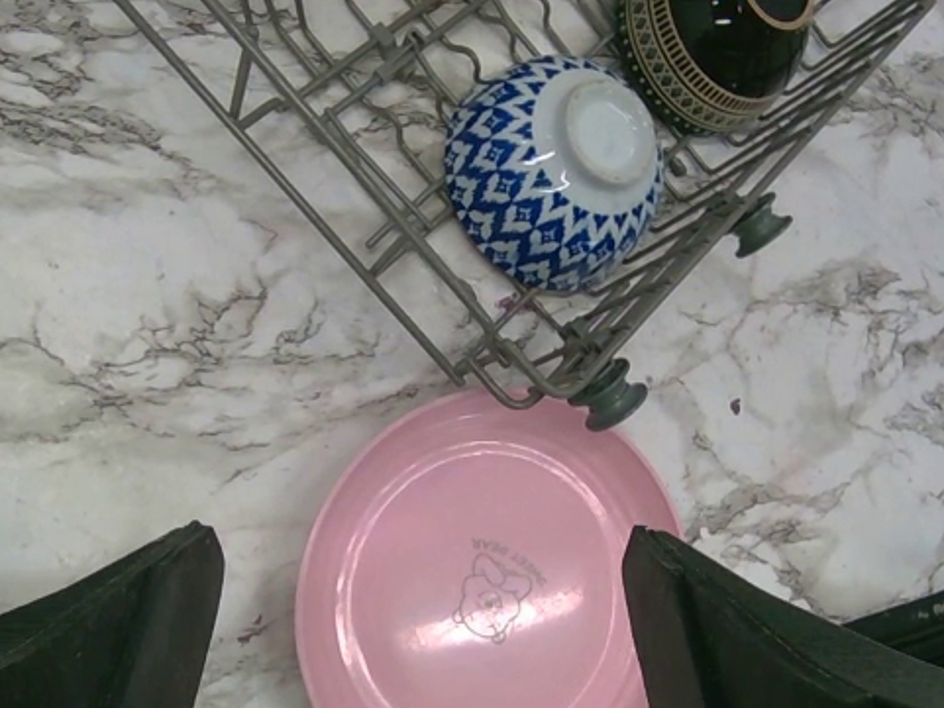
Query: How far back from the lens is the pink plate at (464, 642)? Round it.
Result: Roughly 14 inches
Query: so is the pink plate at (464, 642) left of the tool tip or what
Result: No
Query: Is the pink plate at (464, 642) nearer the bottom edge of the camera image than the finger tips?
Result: Yes
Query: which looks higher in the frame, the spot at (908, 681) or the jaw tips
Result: The jaw tips
